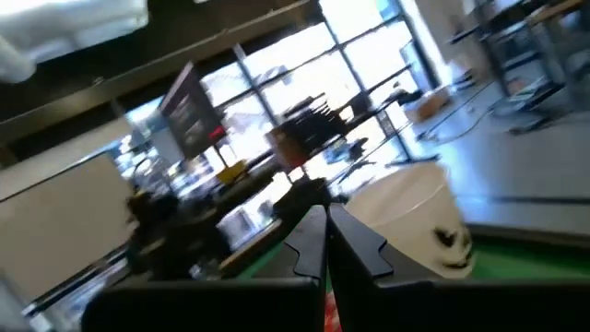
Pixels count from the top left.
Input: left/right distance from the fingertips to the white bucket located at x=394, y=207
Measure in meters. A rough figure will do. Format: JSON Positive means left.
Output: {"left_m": -0.13}
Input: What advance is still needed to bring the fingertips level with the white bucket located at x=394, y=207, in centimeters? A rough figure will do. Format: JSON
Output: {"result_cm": 31}
